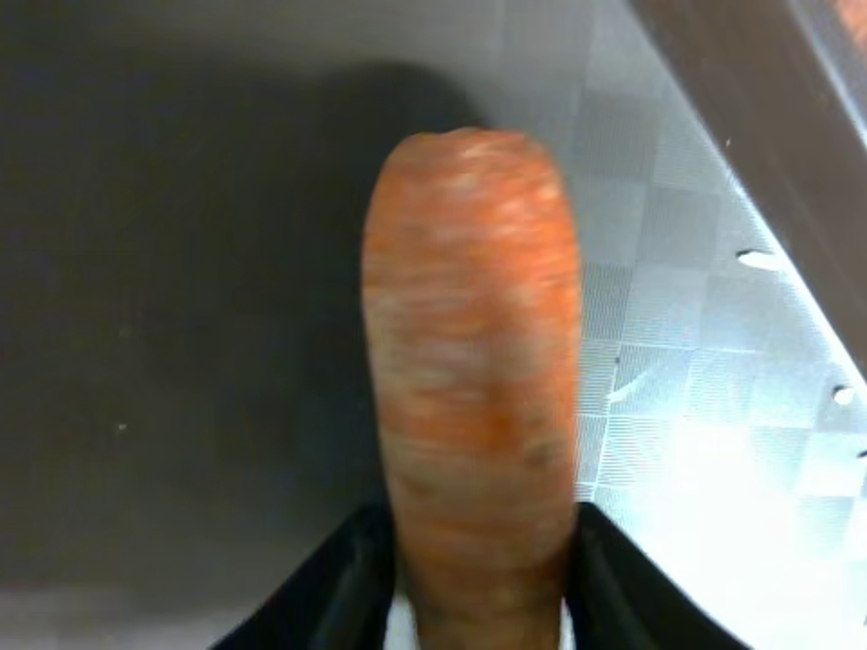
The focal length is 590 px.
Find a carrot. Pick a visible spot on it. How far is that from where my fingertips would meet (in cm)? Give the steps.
Where the fingertips would meet: at (463, 533), depth ≈ 9.5 cm
Carrot: at (472, 298), depth ≈ 6.8 cm
Ahead = object depth - fingertip depth = 6.8 - 9.5 = -2.7 cm
Right of the fingertips ≈ 0.1 cm
Down from the fingertips ≈ -3.7 cm
Total distance = √(ahead² + right² + down²) = √((-2.7)² + 0.1² + (-3.7)²) = 4.6 cm
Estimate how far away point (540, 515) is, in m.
0.078
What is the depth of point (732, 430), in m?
0.099
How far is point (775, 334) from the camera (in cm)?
9.5
